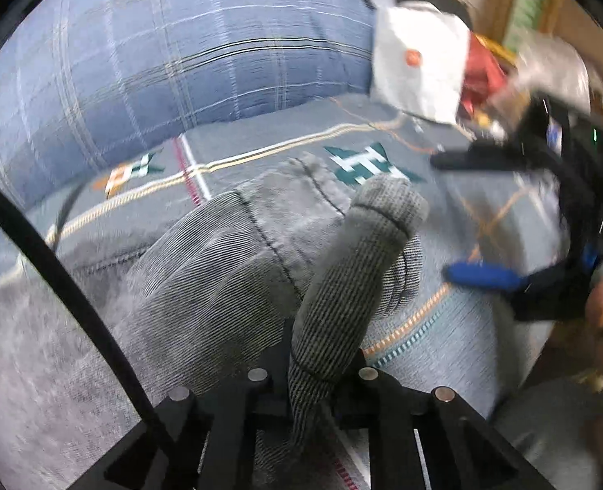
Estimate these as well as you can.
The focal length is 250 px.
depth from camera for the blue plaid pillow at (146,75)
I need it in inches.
around 9.9 inches

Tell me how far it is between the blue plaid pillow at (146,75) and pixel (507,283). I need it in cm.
around 47.6 centimeters

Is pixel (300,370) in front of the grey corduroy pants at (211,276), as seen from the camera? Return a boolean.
true

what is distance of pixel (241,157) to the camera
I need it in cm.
around 24.9 centimeters

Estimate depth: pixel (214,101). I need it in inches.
around 13.3 inches

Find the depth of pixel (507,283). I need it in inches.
around 5.2 inches

